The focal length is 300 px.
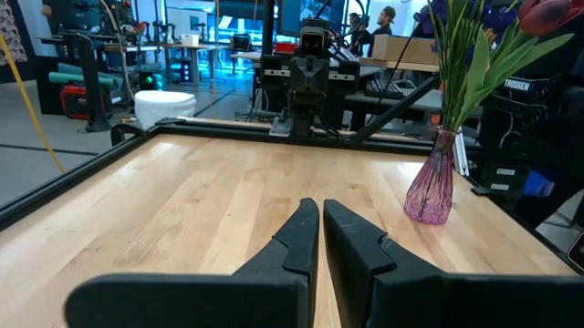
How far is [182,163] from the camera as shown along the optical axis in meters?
0.595

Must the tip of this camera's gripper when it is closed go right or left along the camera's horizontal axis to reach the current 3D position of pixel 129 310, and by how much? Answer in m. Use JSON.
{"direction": "left", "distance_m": 0.031}

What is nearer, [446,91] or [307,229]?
[307,229]

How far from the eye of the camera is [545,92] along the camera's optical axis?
740 mm

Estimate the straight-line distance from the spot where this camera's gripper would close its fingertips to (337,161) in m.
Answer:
0.580

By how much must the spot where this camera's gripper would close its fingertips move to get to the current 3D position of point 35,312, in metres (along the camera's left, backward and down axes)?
(0.242, -0.152, 0.111)

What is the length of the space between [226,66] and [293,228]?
18.545 feet

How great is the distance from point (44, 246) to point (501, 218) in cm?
66.2

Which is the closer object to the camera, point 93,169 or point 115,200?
point 115,200

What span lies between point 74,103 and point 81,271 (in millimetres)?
4228

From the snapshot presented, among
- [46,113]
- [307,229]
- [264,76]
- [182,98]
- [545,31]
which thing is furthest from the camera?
[46,113]

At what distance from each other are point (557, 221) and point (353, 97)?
2.540m

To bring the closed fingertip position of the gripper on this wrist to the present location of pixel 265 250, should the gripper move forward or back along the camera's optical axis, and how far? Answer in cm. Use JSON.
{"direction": "back", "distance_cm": 4.1}

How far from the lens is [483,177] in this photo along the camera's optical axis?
781mm

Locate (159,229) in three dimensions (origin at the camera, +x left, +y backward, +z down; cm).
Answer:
(17.9, -39.0, 8.2)

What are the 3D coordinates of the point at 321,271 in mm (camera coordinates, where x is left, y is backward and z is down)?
(-32, -343, 121)

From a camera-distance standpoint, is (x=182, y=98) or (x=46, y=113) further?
(x=46, y=113)

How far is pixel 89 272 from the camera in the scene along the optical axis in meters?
0.310

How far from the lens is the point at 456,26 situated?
0.371 m

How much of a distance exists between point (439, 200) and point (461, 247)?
7.4 cm

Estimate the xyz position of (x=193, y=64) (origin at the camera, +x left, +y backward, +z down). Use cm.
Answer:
(172.3, -504.5, -177.6)

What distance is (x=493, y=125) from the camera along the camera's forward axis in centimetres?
86.1

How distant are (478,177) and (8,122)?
458.7 centimetres

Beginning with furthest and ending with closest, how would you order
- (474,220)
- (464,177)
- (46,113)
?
(46,113), (464,177), (474,220)

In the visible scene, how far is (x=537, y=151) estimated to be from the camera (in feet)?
2.539

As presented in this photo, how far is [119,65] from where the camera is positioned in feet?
13.430

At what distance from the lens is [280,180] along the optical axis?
0.561m
